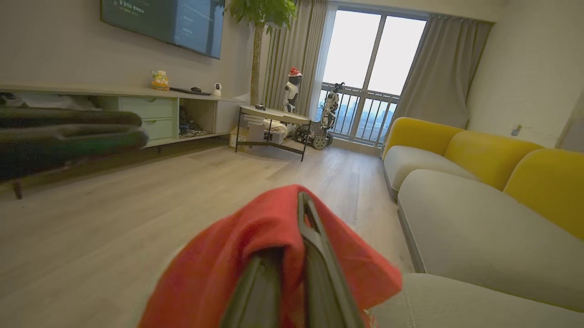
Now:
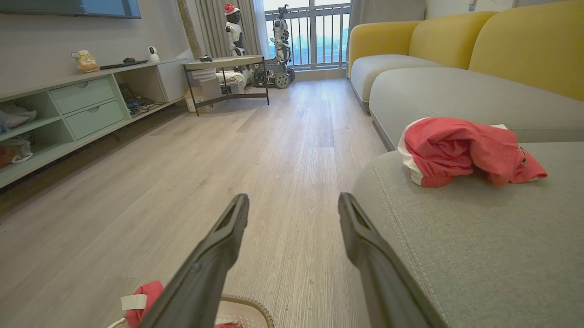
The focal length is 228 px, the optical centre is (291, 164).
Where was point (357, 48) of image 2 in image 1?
[396, 135]
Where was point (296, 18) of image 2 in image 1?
[348, 95]
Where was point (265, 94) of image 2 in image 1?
[302, 152]
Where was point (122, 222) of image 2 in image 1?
[132, 237]
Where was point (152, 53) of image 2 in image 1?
[217, 88]
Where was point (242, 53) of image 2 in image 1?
[292, 109]
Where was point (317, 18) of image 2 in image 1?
[367, 100]
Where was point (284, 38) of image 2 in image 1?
[333, 109]
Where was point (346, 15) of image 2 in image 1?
[393, 105]
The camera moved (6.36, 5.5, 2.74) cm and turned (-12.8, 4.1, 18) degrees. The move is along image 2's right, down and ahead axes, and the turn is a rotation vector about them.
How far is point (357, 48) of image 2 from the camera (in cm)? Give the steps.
Match in image 1: (396, 135)
Lens distortion: small
Without the rotation = (396, 135) rotated by (12.8, -4.1, -18) degrees = (361, 53)
Shift in y = 53 - 48 = 5 px, too small to triangulate
Estimated depth: about 260.0 cm
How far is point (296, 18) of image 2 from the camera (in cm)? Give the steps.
Match in image 1: (348, 95)
Lens distortion: small
Without the rotation = (348, 95) rotated by (12.8, -4.1, -18) degrees = (302, 23)
Shift in x = 302 - 296 = 6 px, too small to triangulate
Estimated depth: about 346.3 cm
